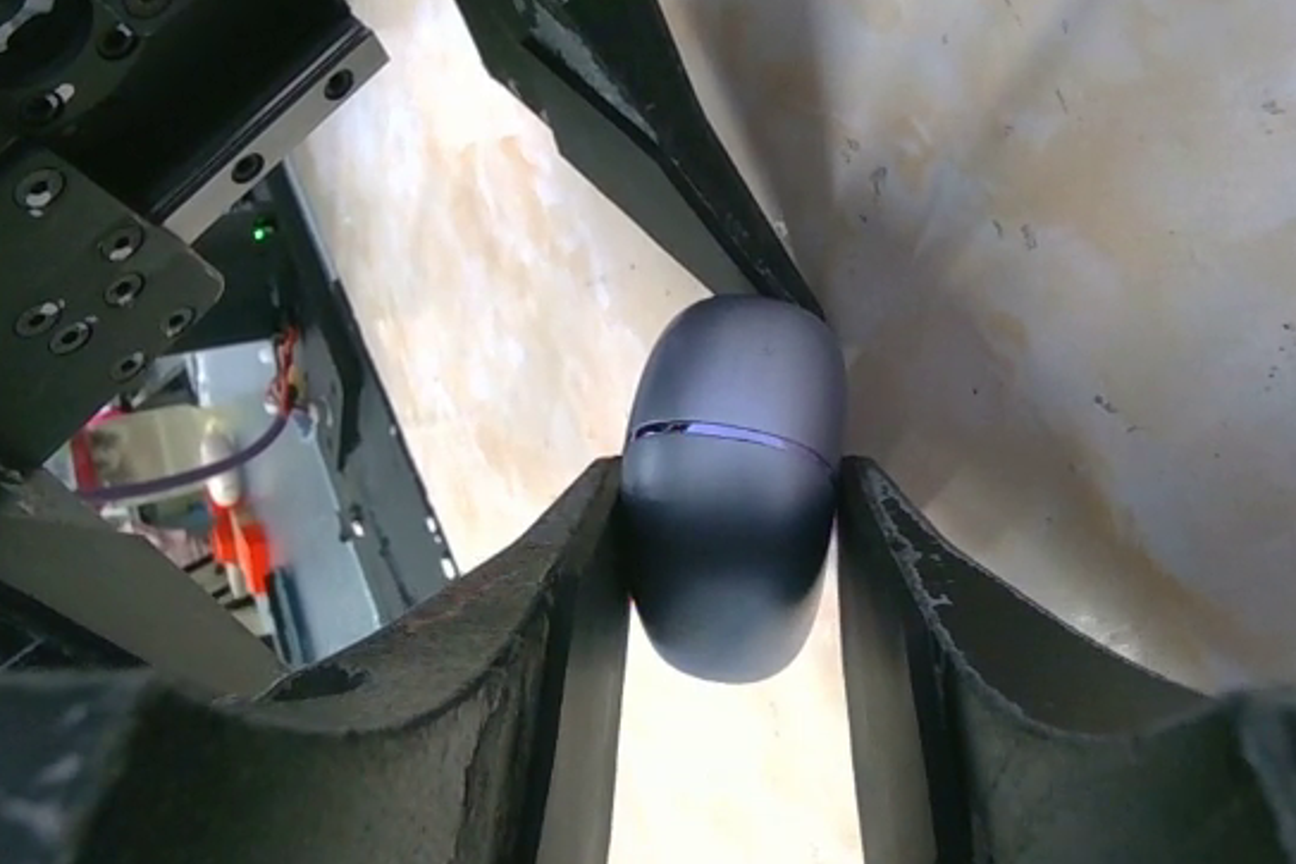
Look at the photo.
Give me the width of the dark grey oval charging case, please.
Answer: 2.6 cm
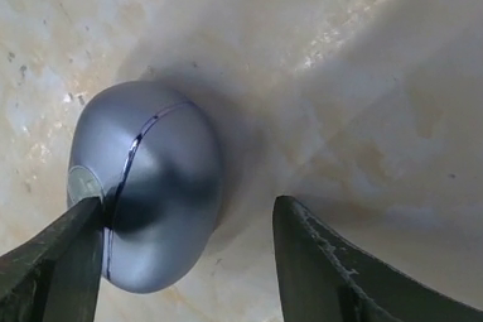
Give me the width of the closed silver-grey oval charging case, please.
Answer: 4.5 cm
